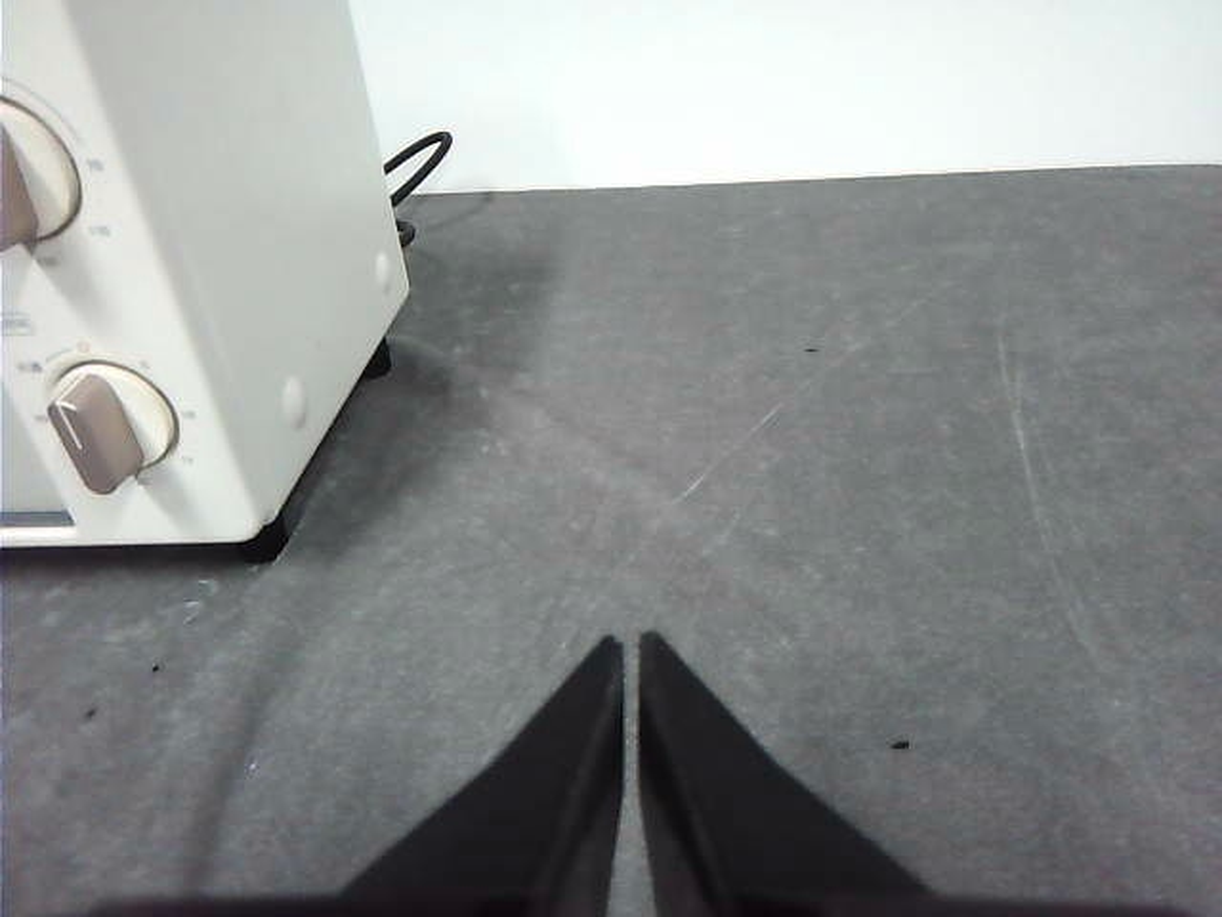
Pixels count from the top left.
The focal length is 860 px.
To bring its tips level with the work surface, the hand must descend 116 millimeters.
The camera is 209 millimeters above the work surface.
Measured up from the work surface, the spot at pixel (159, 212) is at 139 millimeters.
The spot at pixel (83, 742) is 0 millimeters above the work surface.
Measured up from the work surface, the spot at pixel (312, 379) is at 52 millimeters.
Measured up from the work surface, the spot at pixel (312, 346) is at 63 millimeters.
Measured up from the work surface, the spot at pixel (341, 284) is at 70 millimeters.
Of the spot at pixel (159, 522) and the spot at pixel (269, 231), the spot at pixel (159, 522) is lower.
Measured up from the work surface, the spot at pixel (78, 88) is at 172 millimeters.
